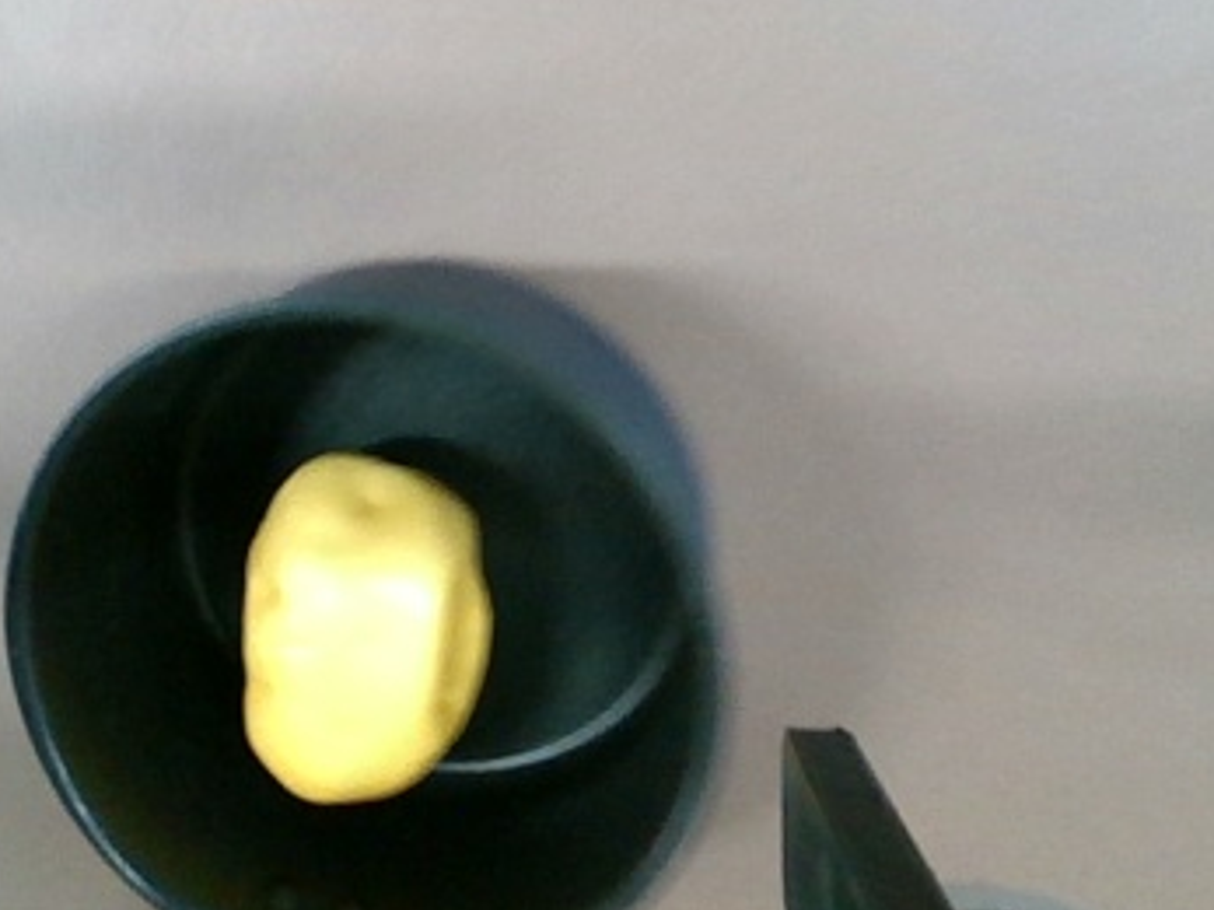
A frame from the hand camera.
<question>Grasp planning: width of the potato? Use cm. Round it. Number only.</question>
<answer>7</answer>
<question>The potato is how far from the camera? Use cm. Round it. Number only.</question>
<answer>32</answer>
<question>Quick check: how far is the pot @ (117, 642) from the potato @ (365, 624)? Use cm. Round it. Number only.</question>
<answer>8</answer>
